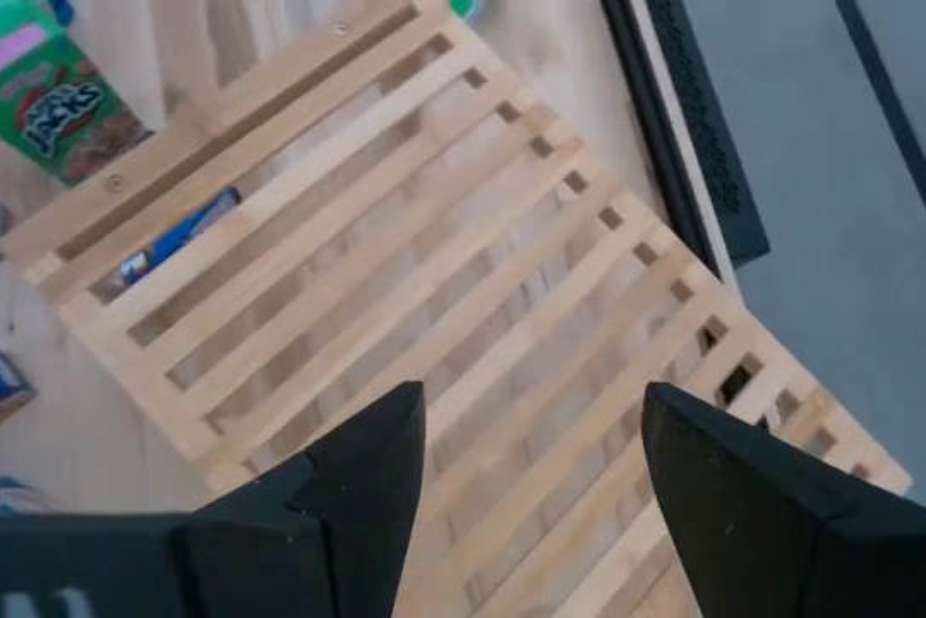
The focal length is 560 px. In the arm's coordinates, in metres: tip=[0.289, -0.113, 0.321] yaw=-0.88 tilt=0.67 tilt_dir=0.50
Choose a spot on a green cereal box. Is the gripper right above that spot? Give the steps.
Green cereal box: pixel (16, 74)
Going straight down, the gripper lands at: (453, 448)
Offset right in the picture ~ -0.257 m
Offset up in the picture ~ 0.210 m
Picture right, in the arm's axes = (cos(yaw), sin(yaw)) = (cos(-0.88), sin(-0.88)) = (0.637, -0.771)
Picture up, in the arm's axes = (-sin(yaw), cos(yaw)) = (0.771, 0.637)
Move = offset right * picture right + offset up * picture up = -0.257 * (0.637, -0.771) + 0.210 * (0.771, 0.637) = (-0.002, 0.332) m
New position = tip + move = (0.289, -0.113) + (-0.002, 0.332) = (0.287, 0.219) m
Length of the move = sqrt((-0.002)**2 + 0.332**2) = 0.332 m
Lined up (within 0.02 m)? 0.332 >= 0.02, so no
